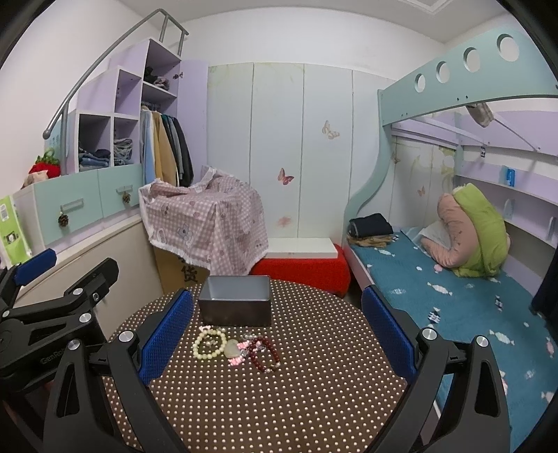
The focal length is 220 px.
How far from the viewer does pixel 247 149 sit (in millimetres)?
1603

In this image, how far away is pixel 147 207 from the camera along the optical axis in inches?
39.74

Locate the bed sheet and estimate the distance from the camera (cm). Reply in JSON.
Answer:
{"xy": [436, 289], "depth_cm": 91.5}

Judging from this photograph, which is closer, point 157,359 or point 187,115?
point 157,359

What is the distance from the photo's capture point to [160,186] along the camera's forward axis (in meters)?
1.069

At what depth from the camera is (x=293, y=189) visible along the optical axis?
169.4 centimetres

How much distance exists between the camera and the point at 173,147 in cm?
130.2

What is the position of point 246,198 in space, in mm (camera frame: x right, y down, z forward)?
(-186, -221, 1400)

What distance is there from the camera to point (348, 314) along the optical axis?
435 millimetres

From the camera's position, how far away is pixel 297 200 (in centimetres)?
172.0

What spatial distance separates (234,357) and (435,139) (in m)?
2.151

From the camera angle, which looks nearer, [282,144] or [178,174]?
[178,174]

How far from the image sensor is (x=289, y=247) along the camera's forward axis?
1.613 meters

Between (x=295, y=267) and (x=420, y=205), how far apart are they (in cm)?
129.3

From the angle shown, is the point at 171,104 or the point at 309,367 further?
the point at 171,104

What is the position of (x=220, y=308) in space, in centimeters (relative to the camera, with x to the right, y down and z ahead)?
(-10.6, 14.8, 39.2)

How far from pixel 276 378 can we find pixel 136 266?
983 mm

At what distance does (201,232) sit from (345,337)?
0.800 m
